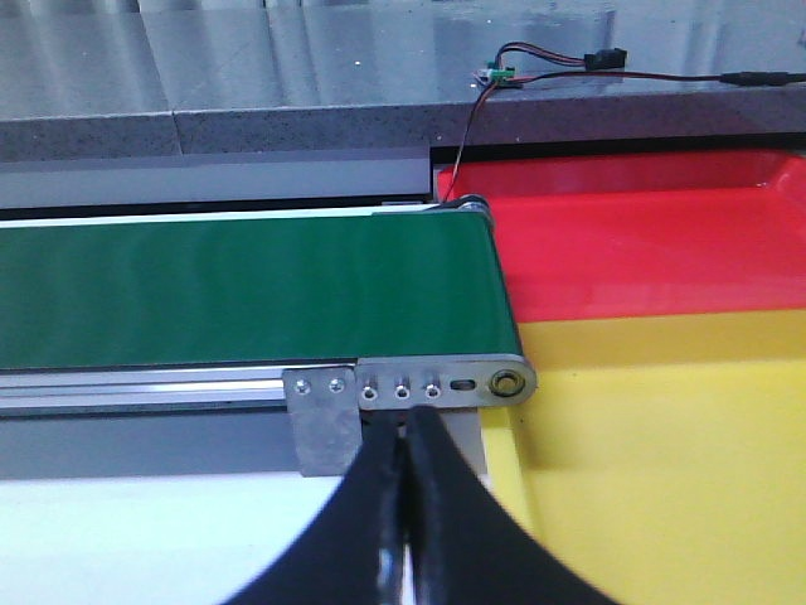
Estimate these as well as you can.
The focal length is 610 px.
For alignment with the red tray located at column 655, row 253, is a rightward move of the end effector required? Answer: yes
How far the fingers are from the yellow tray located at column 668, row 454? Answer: about 24.3 cm
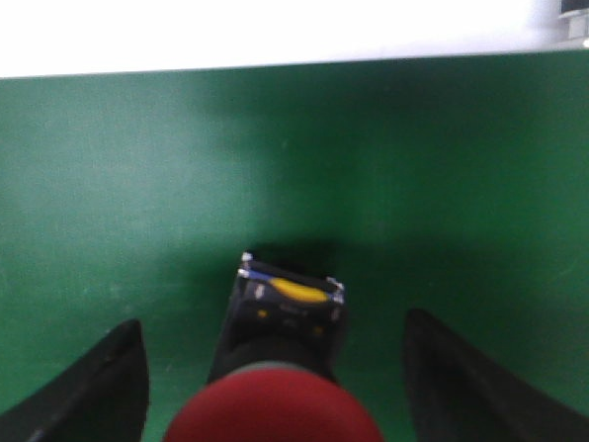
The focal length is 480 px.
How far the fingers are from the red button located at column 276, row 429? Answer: about 3.8 cm
